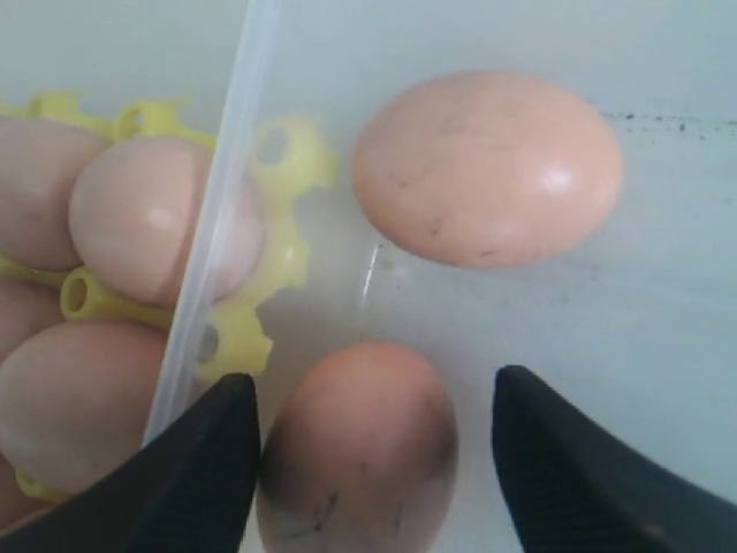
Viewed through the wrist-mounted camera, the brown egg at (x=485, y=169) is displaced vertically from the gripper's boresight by 5.1 cm up.
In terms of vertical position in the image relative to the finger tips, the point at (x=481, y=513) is further down.
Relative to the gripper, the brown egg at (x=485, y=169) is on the right.
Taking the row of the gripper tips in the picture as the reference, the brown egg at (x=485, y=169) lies above it.
